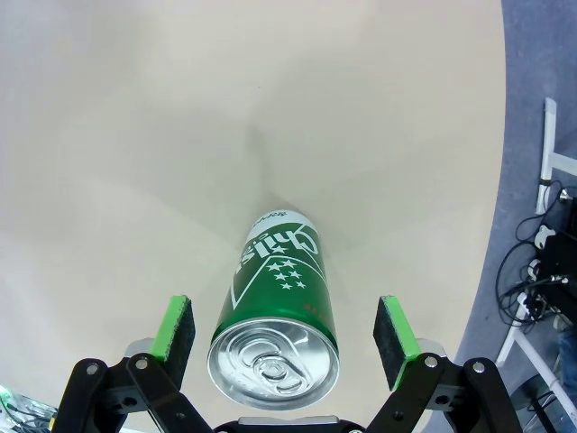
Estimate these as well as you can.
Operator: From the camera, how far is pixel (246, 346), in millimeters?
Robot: 113 millimeters
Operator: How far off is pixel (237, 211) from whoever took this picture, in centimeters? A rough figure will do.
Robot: 24 centimeters
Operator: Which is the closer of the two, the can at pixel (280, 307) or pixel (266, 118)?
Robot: the can at pixel (280, 307)
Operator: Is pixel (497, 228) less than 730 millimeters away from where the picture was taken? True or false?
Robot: false
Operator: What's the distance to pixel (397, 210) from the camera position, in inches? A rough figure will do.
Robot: 9 inches
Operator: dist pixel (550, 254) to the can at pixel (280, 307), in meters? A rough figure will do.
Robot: 1.44 meters
